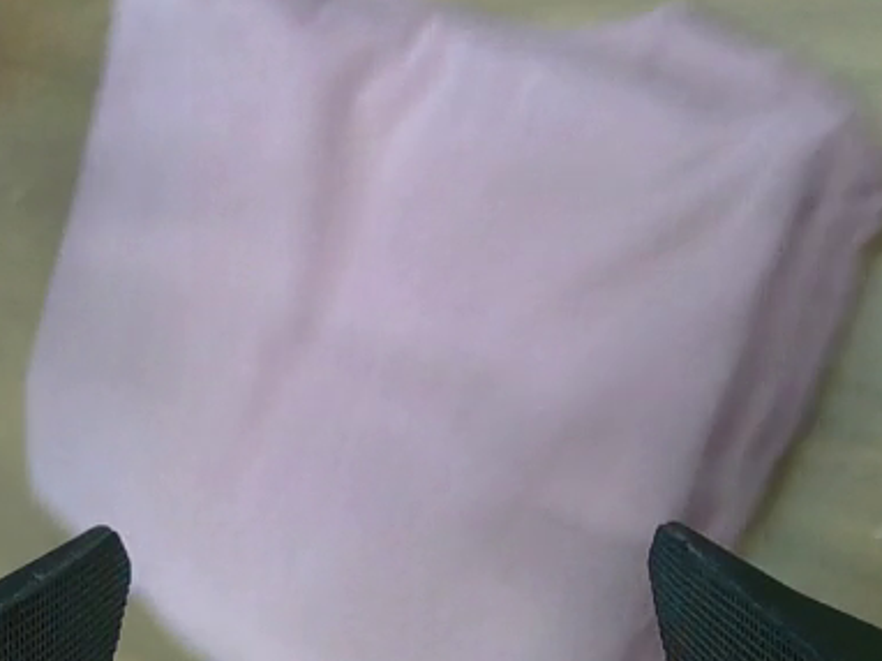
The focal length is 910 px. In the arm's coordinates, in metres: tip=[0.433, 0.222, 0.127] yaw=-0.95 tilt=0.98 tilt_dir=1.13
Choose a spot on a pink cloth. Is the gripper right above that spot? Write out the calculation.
Pink cloth: at (442, 301)
Where the gripper would land: (621, 481)
Error right in the picture ~ -0.054 m
Error up in the picture ~ 0.046 m
Picture right, in the arm's axes = (cos(yaw), sin(yaw)) = (cos(-0.95), sin(-0.95)) = (0.582, -0.813)
Picture up, in the arm's axes = (-sin(yaw), cos(yaw)) = (0.813, 0.582)
Move = error right * picture right + error up * picture up = -0.054 * (0.582, -0.813) + 0.046 * (0.813, 0.582) = (0.006, 0.071) m
Target = tip + move = (0.433, 0.222) + (0.006, 0.071) = (0.439, 0.293) m
Length of the move = sqrt(0.006**2 + 0.071**2) = 0.071 m
Lined up (within 0.02 m)? 0.071 >= 0.02, so no
